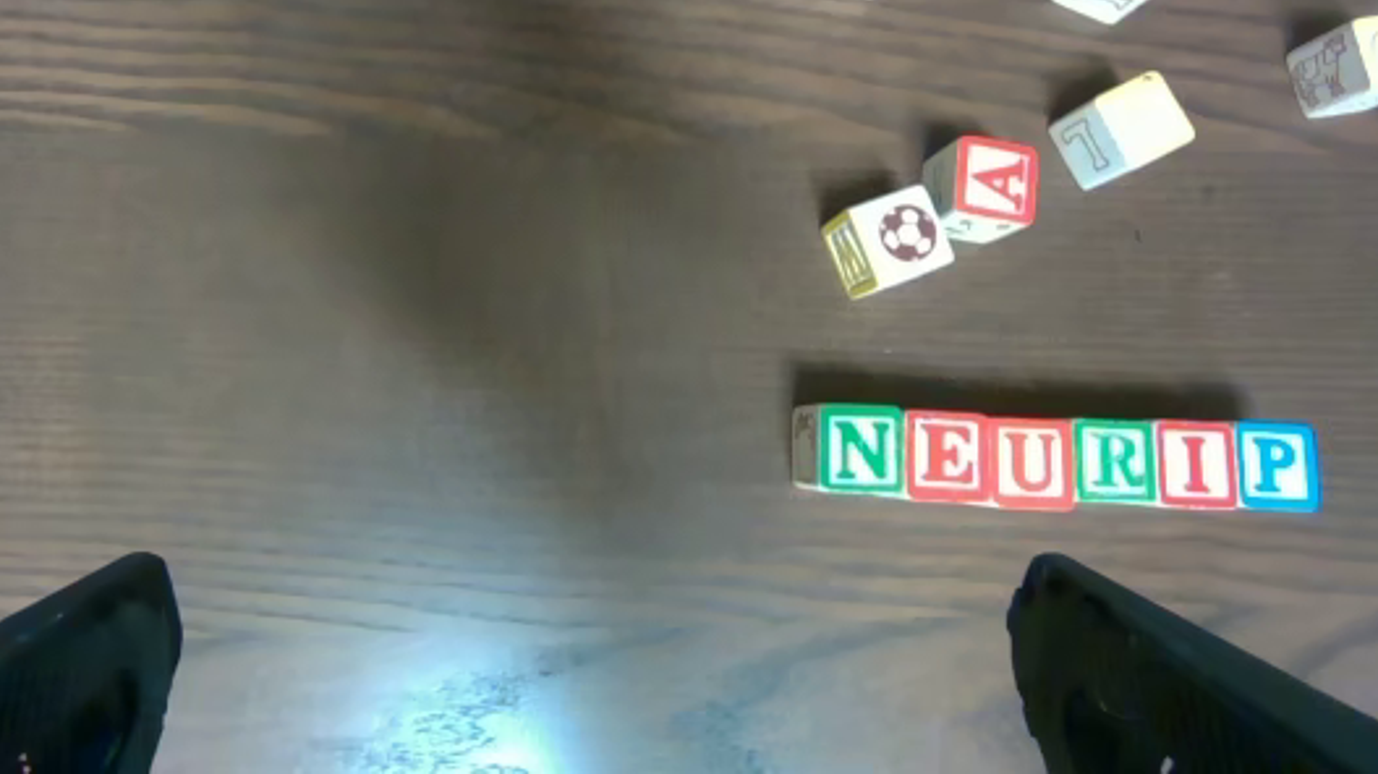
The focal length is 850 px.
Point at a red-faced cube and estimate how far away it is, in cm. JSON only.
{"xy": [984, 171], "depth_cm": 30.5}
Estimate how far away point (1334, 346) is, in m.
0.337
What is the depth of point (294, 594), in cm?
29.3
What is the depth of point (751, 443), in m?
0.313
